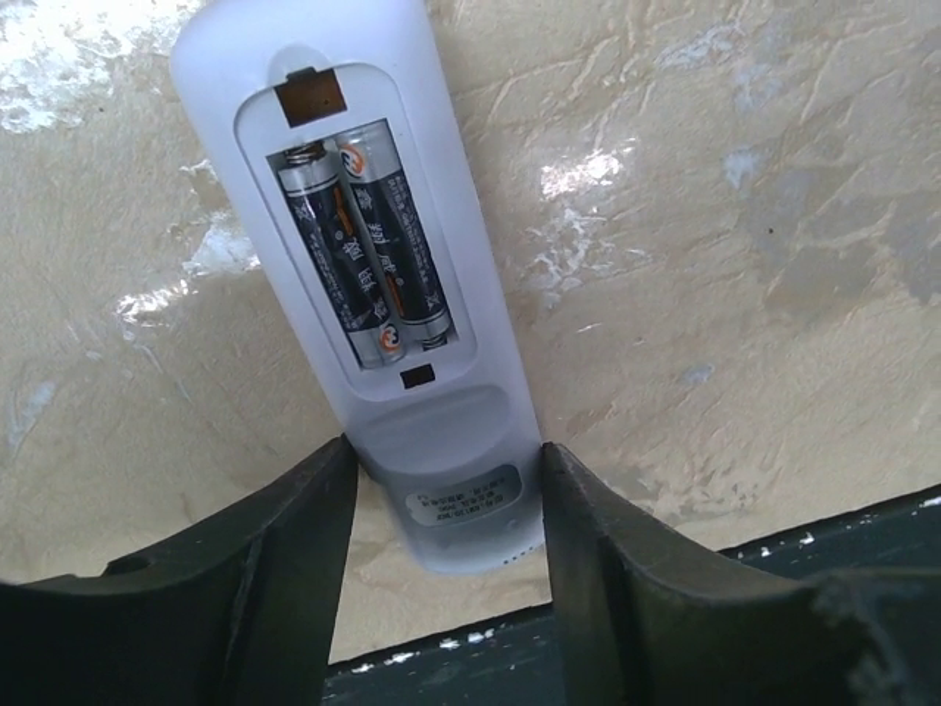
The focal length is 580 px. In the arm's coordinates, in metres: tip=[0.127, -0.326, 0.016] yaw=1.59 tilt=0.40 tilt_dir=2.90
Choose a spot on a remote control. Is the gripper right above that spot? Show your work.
Remote control: pixel (383, 193)
Where the gripper would land: (448, 452)
Error right in the picture ≈ -0.012 m
Error up in the picture ≈ 0.069 m
Picture right, in the arm's axes = (cos(yaw), sin(yaw)) = (cos(1.59), sin(1.59)) = (-0.019, 1.000)
Picture up, in the arm's axes = (-sin(yaw), cos(yaw)) = (-1.000, -0.019)
Move = error right × picture right + error up × picture up = -0.012 × (-0.019, 1.000) + 0.069 × (-1.000, -0.019) = (-0.069, -0.013) m
Target = tip + move = (0.127, -0.326) + (-0.069, -0.013) = (0.058, -0.339) m
Length of the move = √((-0.069)² + (-0.013)²) = 0.070 m
Lined up (within 0.02 m)? 0.070 ≥ 0.02, so no
